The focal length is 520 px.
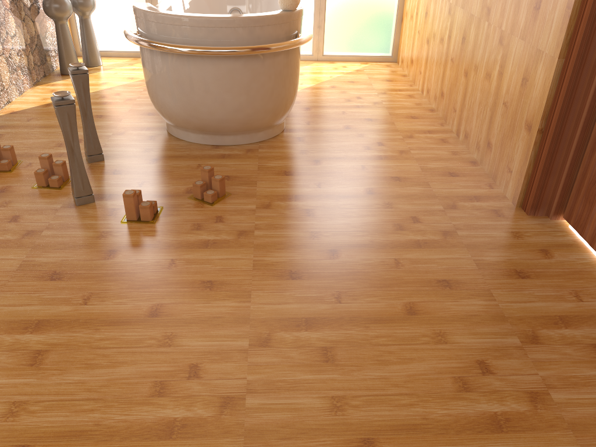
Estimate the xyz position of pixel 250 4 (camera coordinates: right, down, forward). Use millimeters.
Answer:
(-357, -1643, 3881)

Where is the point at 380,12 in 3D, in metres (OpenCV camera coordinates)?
(0.70, -1.78, 4.35)

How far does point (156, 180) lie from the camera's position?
8.05 ft

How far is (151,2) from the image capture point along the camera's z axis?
4189mm

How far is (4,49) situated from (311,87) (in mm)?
2010

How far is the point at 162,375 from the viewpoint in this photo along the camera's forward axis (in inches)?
56.5

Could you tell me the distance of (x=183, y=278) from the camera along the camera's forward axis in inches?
71.3

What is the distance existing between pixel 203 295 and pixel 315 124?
5.57 ft

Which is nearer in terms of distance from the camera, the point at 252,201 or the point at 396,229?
the point at 396,229

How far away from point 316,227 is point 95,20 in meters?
3.26

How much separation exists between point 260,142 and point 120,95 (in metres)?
1.25

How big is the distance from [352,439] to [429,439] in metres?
0.19

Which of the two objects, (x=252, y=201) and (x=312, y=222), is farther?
(x=252, y=201)

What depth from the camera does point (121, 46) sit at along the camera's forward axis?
14.4ft

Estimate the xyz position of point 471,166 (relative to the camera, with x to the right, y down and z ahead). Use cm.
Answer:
(90, -30, 269)

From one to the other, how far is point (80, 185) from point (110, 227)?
0.88 feet

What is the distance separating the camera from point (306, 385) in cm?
142

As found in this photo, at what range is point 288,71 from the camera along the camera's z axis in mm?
2665

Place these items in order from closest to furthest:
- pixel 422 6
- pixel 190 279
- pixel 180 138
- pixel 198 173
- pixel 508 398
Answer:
pixel 508 398 → pixel 190 279 → pixel 198 173 → pixel 180 138 → pixel 422 6

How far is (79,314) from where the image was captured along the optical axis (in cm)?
164

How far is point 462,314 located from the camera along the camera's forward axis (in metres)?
1.69

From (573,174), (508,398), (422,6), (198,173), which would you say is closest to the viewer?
(508,398)

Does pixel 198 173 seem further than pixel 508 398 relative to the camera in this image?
Yes
